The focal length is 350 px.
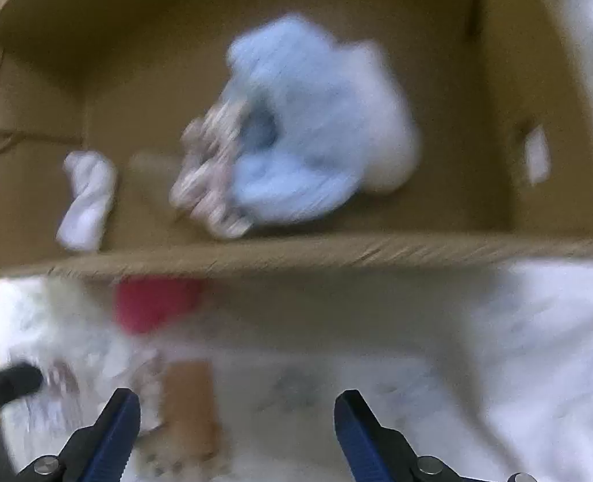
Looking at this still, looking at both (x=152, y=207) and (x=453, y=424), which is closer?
(x=453, y=424)

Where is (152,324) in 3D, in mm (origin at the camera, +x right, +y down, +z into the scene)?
(-74, 42, 168)

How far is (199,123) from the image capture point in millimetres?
179

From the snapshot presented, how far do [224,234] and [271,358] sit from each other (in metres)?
0.066

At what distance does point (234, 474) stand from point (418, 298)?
125mm

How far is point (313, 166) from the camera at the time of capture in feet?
0.434

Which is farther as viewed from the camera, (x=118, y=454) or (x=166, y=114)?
(x=166, y=114)

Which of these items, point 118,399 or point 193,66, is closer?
point 118,399

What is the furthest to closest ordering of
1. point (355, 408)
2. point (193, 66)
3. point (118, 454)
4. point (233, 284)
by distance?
point (193, 66)
point (233, 284)
point (355, 408)
point (118, 454)

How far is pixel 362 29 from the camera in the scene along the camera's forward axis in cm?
15.8

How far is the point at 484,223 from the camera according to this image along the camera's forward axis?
0.140 metres

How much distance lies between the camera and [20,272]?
118 mm

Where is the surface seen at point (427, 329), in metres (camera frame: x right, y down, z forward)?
(0.052, 0.032, 0.128)

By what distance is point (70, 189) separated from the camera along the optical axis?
0.227 meters

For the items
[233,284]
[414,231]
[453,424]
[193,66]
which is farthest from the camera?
[193,66]

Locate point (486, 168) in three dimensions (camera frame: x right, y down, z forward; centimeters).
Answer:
(8.6, -3.5, 14.0)

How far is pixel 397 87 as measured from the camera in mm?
153

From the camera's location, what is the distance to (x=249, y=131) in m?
0.149

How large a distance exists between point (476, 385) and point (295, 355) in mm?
83

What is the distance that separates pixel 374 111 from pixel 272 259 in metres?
0.078

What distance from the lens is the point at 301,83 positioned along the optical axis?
0.384 ft

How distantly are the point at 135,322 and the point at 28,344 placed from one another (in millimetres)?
179

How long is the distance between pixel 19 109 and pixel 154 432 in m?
0.242
